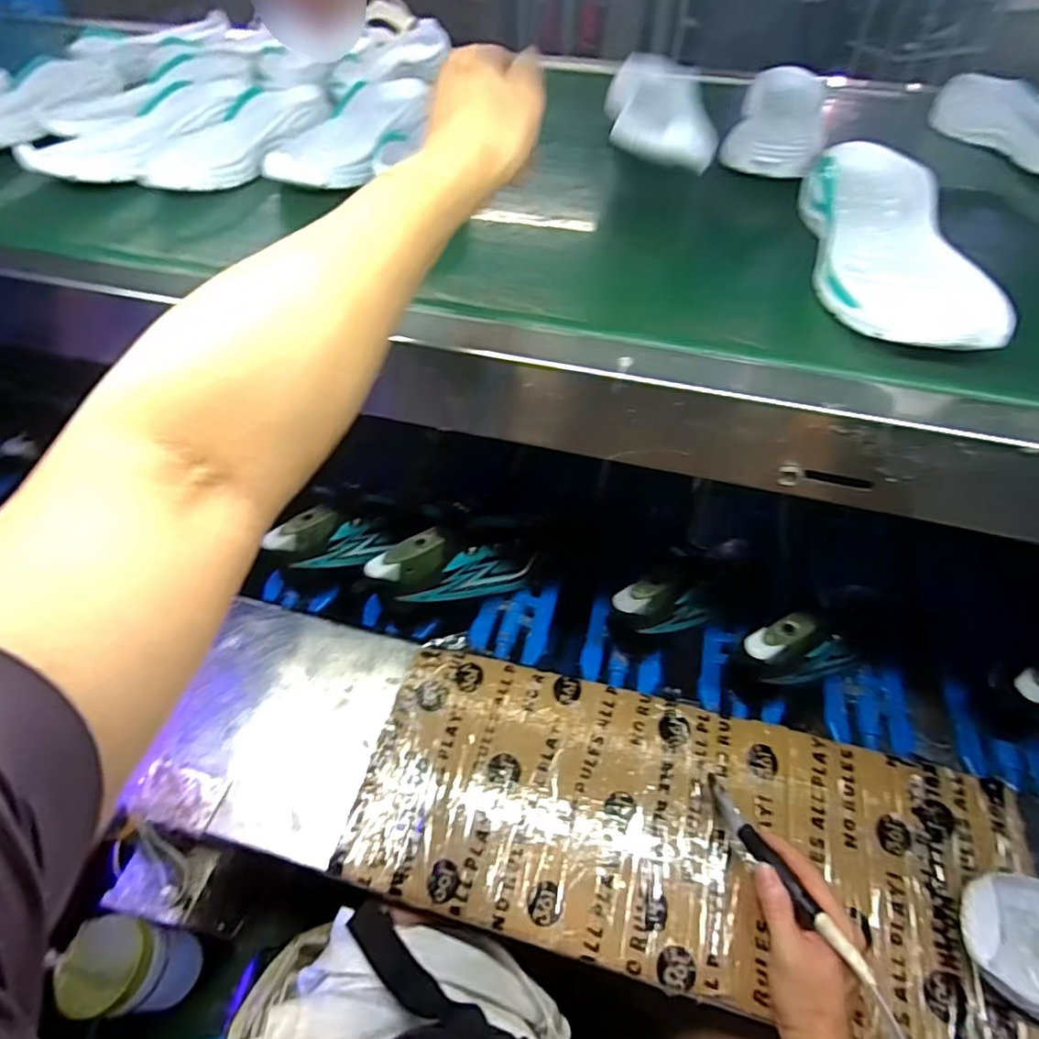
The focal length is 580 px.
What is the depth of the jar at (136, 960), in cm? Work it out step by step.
Endpoints: (50, 966), (202, 966)
Real size ~ 14.9 cm
Size in the image = 202 - 50 = 152 px
Distance = focal length * real size / size in the image = 580 * 14.9 / 152 = 56.9 cm
